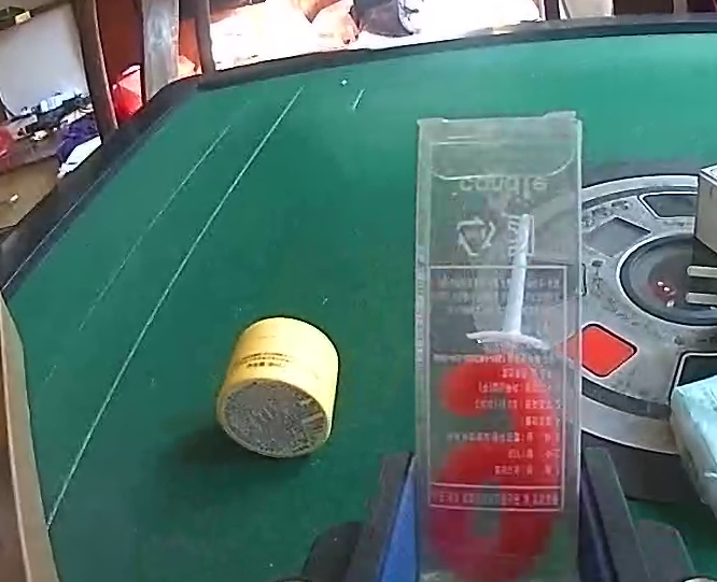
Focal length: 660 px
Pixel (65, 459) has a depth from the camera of 0.260 meters.
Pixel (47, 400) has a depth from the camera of 0.296 meters.
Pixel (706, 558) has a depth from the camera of 0.158 meters.
